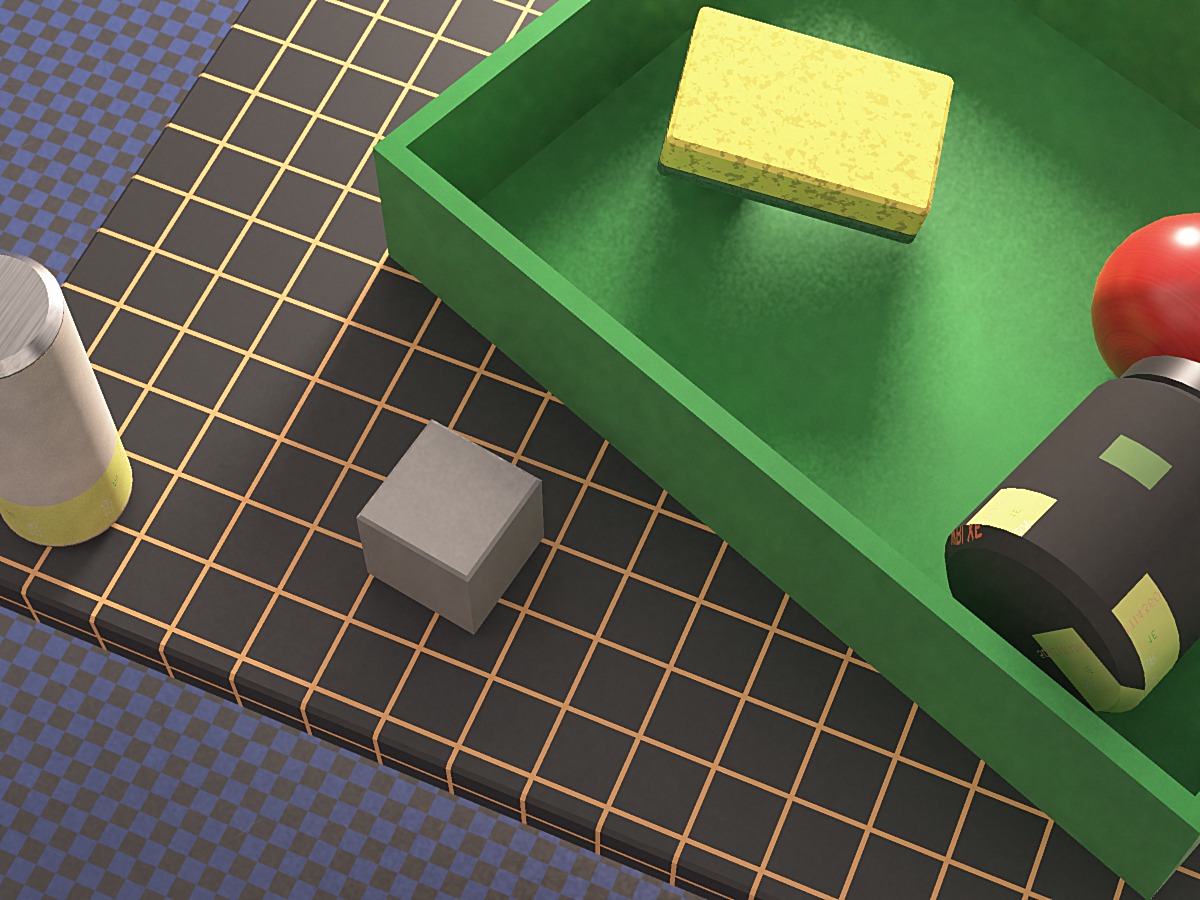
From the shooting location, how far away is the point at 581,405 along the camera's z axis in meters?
0.853

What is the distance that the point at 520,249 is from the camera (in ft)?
2.665

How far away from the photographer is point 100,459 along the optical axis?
79.9 cm

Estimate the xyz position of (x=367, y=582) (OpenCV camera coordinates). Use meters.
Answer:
(-0.090, 0.051, 0.827)

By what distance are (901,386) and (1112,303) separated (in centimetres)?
9.3

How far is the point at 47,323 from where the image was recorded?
72.7 cm

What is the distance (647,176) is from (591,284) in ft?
0.198

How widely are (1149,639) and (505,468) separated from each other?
240 millimetres

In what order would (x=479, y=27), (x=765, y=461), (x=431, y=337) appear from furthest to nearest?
(x=479, y=27) > (x=431, y=337) > (x=765, y=461)

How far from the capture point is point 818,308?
2.904 ft

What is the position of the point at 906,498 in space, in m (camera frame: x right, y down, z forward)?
(0.121, 0.019, 0.842)

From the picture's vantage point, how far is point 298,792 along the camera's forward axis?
1.463 meters

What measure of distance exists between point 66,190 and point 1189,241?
111.5 centimetres

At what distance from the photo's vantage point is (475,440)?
2.814ft

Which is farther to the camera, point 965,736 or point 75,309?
point 75,309

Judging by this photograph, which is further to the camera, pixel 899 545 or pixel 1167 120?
pixel 1167 120

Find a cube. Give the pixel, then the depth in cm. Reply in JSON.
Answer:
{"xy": [452, 526], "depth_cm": 78.4}

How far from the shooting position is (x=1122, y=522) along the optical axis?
0.737m
